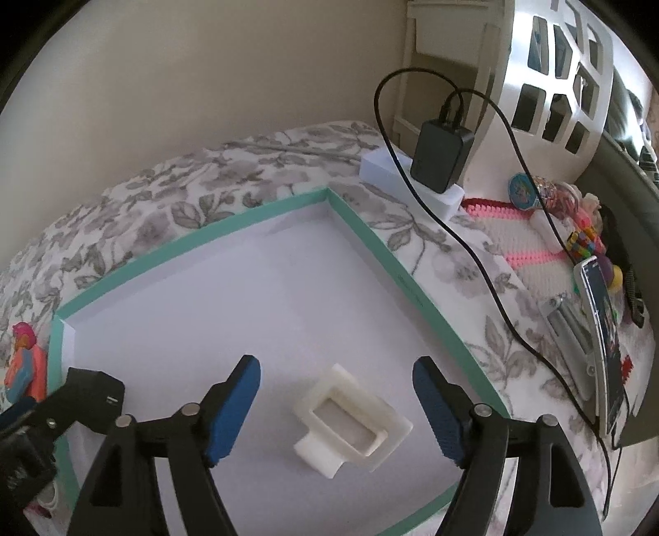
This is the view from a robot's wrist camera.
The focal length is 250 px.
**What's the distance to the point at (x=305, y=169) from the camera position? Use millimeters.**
279 millimeters

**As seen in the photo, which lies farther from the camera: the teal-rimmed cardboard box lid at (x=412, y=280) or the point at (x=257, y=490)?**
the teal-rimmed cardboard box lid at (x=412, y=280)

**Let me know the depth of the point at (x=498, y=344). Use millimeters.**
162 millimeters

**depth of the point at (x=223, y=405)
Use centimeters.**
7.3 centimeters

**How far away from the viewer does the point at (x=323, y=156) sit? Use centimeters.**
30.1 centimeters

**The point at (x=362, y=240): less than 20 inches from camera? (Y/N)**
Y

